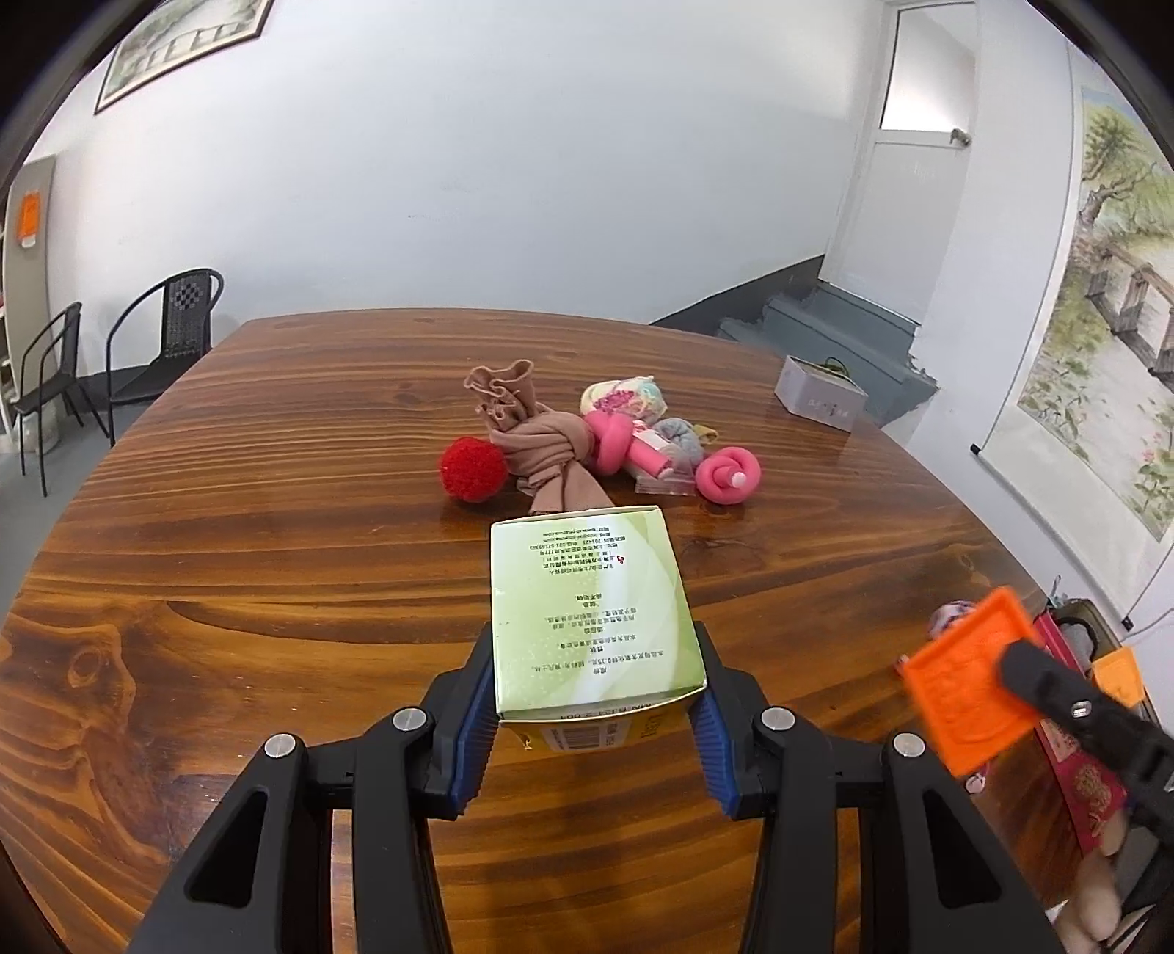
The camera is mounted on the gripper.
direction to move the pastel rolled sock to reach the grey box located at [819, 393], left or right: right
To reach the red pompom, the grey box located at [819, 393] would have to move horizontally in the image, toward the left.
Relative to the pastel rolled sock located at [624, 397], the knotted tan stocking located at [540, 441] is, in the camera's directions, 56 mm to the left, 47 mm down and 73 mm back.
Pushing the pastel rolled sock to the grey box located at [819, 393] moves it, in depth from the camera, farther
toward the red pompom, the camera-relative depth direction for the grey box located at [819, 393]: closer
